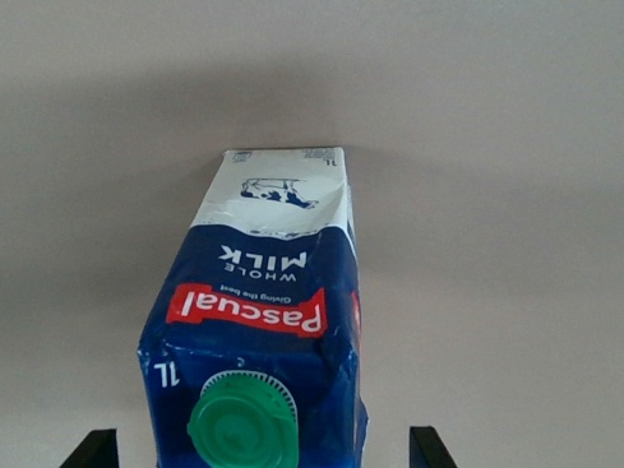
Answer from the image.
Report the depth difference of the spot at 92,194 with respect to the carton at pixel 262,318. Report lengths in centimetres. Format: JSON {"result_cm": 16.0}
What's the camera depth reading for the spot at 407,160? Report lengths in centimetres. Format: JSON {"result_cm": 31.9}
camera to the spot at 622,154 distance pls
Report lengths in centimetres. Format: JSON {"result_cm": 31.9}
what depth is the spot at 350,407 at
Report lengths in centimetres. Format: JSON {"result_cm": 15.4}
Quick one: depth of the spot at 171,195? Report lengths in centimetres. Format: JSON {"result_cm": 32.7}
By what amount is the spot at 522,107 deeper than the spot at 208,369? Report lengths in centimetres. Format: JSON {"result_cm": 15.5}
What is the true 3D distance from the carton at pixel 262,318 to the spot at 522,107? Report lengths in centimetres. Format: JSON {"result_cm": 22.7}
